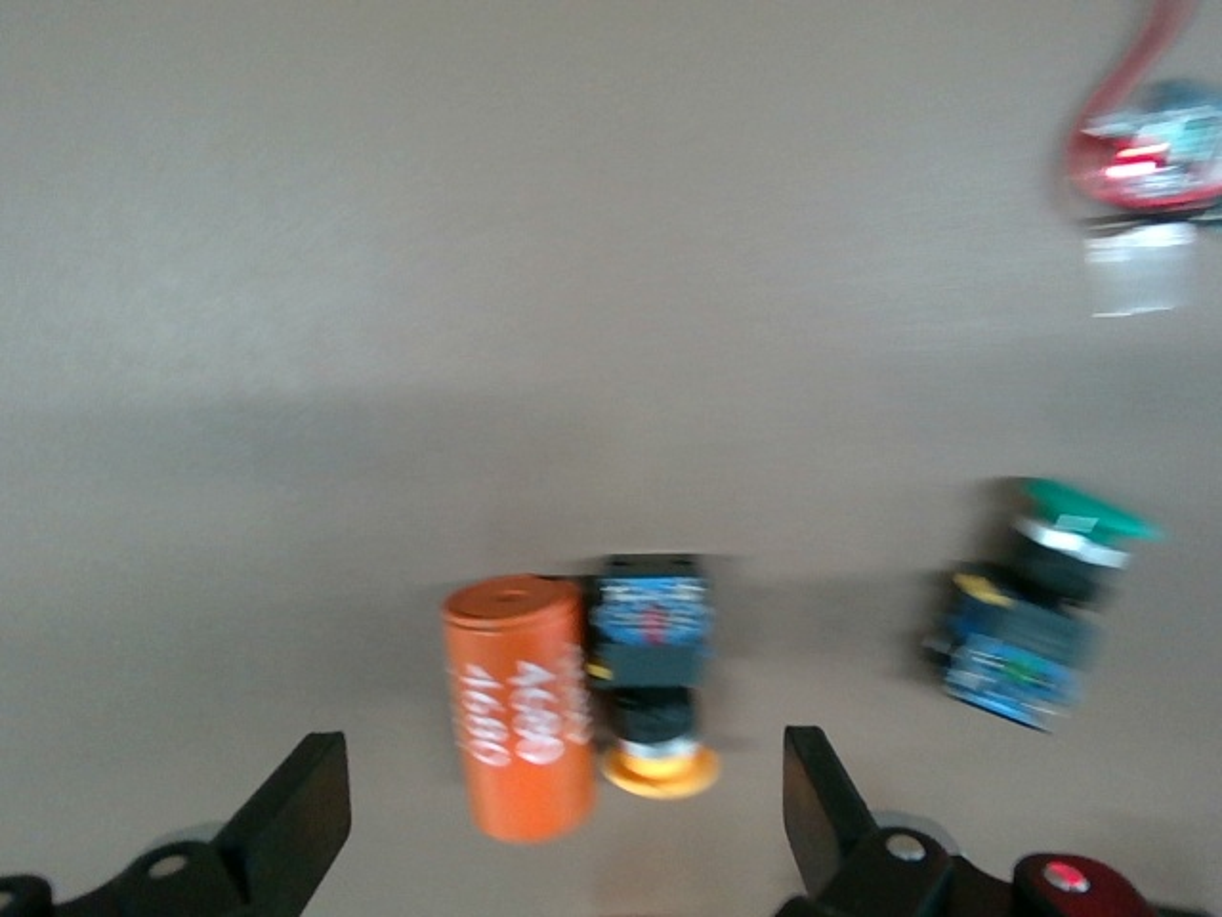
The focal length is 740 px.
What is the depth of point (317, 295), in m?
0.260
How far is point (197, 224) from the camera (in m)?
0.258
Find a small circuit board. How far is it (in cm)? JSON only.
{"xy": [1146, 153], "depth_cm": 22.7}
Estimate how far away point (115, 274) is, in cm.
26.2
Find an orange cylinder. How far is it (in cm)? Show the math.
Position in the image: (516, 709)
Edge pixels: (508, 575), (531, 841)
Apparent span = sqrt((531 - 508)^2 + (841 - 575)^2) = 267 px
True span: about 9.1 cm
Distance = focal length * true span / apparent span = 740 * 9.1 / 267 = 25.2 cm
